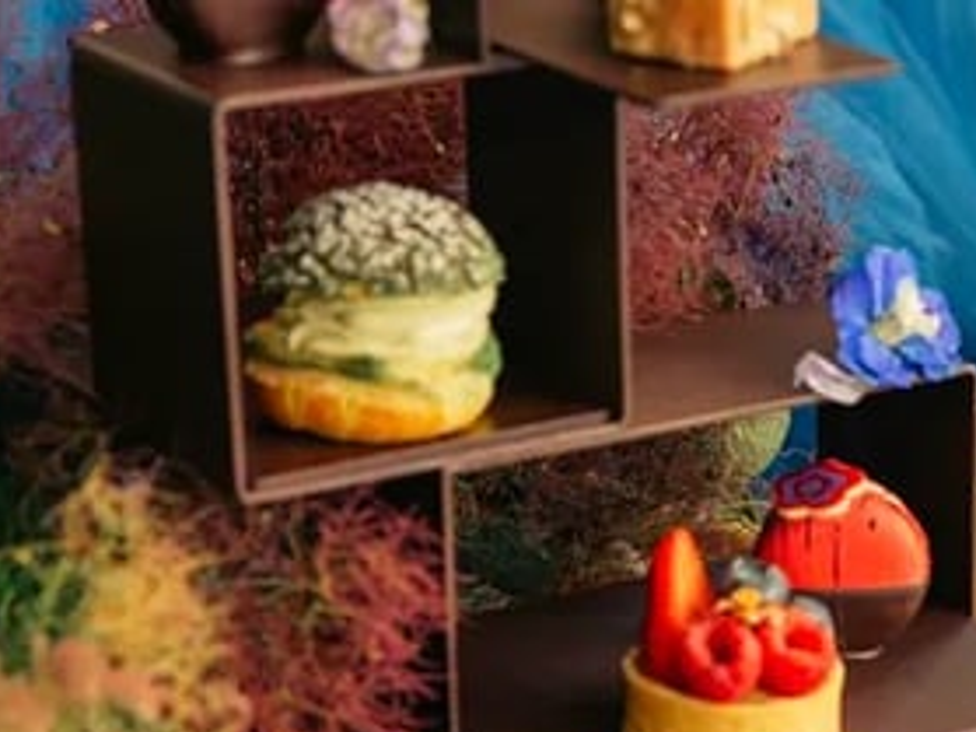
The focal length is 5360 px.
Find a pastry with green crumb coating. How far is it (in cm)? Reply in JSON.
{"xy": [376, 316], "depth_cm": 118.5}
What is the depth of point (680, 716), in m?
1.23
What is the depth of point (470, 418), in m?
1.21
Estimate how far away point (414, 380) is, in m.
1.20
